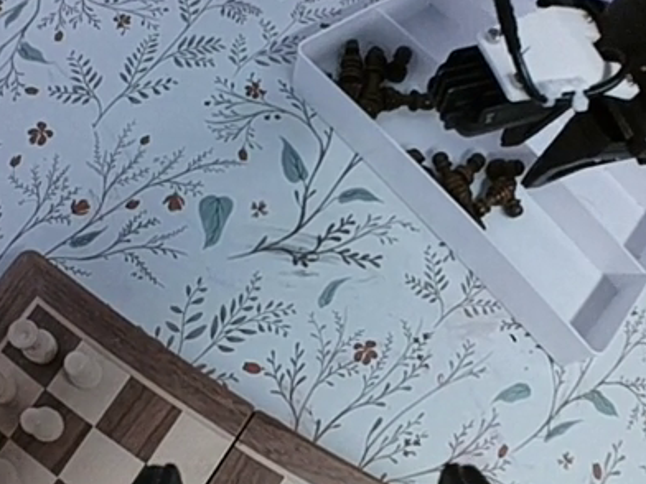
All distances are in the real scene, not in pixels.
Measured point to point, the spot at pixel (78, 209) and the spot at pixel (264, 315) are 12.3 cm apart.
The spot at pixel (224, 425) and the spot at pixel (264, 315) differ in depth, and the closer of them is the spot at pixel (224, 425).
The z-distance from the camera to the spot at pixel (589, 343) is 31.8 cm.
In camera coordinates, the spot at pixel (538, 353) has a depth of 32.7 cm.
For the spot at pixel (584, 287) versus the spot at pixel (78, 209), the deeper object is the spot at pixel (584, 287).
The camera is separated from the spot at pixel (65, 181) by 30.7 cm.
The actual distance between the spot at pixel (584, 287) and the spot at pixel (224, 425) is close to 24.6 cm.
